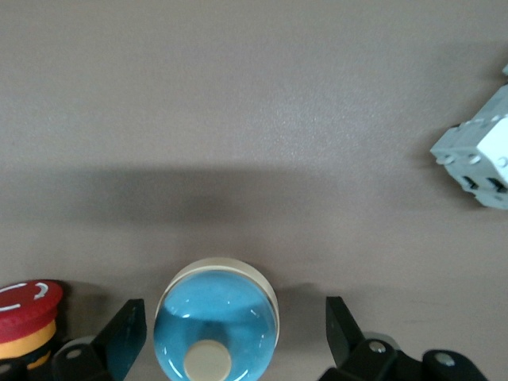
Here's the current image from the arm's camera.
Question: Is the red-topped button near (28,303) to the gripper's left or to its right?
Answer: Left, no doubt.

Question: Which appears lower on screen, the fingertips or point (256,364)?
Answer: In the 2D image, point (256,364) appears lower than the fingertips.

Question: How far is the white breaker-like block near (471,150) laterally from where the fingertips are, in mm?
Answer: About 100 mm to the right, I think.

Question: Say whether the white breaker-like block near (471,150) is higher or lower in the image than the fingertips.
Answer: The white breaker-like block near (471,150) is higher in the image.

